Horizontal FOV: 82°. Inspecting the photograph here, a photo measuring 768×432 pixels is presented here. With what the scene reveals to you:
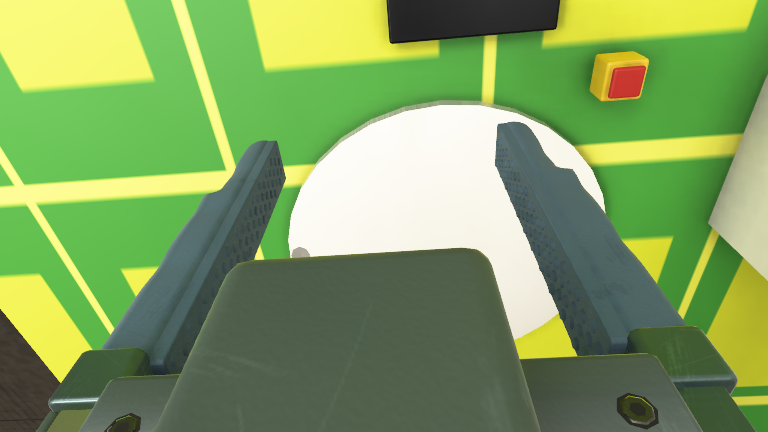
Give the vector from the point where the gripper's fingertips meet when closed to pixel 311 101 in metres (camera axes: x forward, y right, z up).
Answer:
(0.161, -0.055, 0.061)

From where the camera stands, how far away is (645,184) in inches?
14.35

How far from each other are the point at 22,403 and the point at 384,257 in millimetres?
2531

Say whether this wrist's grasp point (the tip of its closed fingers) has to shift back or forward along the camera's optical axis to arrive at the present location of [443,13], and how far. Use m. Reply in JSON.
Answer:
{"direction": "forward", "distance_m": 0.115}

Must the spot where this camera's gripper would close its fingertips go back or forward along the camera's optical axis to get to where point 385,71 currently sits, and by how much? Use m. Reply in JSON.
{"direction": "forward", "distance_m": 0.148}

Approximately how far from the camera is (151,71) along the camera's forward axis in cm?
31.7

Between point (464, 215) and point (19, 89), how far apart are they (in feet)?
1.150

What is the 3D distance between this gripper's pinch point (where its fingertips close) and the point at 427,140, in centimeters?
16.8

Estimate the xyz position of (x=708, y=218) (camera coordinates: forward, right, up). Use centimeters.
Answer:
(38.3, 28.3, -0.2)

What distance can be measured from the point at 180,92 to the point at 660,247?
1.402 ft

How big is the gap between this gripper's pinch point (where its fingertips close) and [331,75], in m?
0.173

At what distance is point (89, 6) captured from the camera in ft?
0.962

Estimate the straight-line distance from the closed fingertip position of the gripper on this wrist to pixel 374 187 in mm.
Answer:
182

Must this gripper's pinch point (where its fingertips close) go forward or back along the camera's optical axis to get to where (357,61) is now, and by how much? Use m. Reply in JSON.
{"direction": "forward", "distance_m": 0.144}

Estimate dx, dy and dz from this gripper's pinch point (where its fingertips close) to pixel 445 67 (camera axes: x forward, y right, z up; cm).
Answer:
(14.6, 4.2, 8.1)

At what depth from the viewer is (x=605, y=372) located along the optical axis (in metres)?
0.060

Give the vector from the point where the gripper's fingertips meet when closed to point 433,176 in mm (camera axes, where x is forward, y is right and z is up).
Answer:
(175, 37, 6)

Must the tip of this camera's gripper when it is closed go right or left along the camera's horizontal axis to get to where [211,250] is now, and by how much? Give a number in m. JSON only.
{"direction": "left", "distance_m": 0.044}

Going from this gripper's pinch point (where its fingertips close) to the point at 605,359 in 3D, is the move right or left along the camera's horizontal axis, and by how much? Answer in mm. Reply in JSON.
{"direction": "right", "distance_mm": 30}

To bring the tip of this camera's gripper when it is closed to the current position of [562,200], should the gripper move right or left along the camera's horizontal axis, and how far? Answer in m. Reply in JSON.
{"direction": "right", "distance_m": 0.045}
